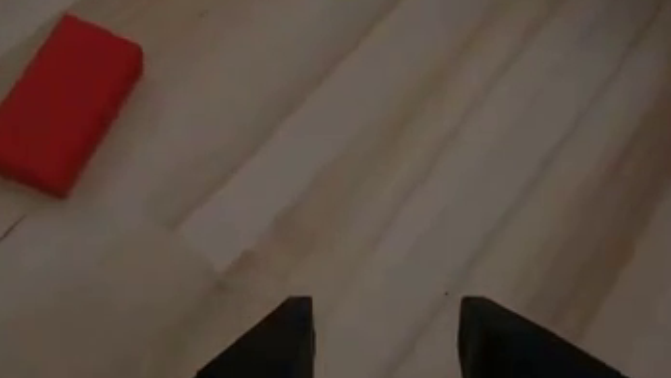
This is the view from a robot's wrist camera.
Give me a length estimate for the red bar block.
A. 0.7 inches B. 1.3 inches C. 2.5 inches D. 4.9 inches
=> C
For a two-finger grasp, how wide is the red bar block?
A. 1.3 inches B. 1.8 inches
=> A
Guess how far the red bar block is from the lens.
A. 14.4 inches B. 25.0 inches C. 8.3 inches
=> C
